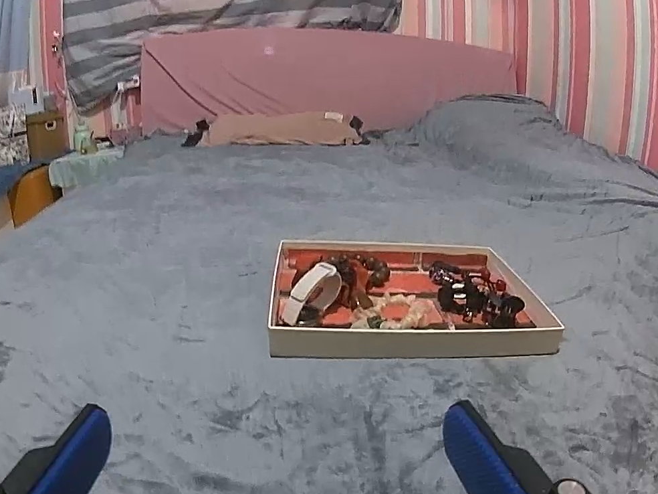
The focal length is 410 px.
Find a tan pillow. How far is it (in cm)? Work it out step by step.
Position in the image: (327, 130)
Edge pixels: (208, 128), (352, 128)
Span in the image = 352 − 208 = 144 px
True span ≈ 65.5 cm
Distance from the camera = focal length × true span ÷ span in the image = 410 × 65.5 ÷ 144 = 186.5 cm
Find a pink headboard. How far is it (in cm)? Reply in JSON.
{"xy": [379, 78], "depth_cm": 182.6}
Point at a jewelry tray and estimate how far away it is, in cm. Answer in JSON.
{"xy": [442, 335], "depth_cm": 38.6}
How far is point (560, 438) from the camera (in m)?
0.28
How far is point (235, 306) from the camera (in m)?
0.50
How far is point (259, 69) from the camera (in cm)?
183.6
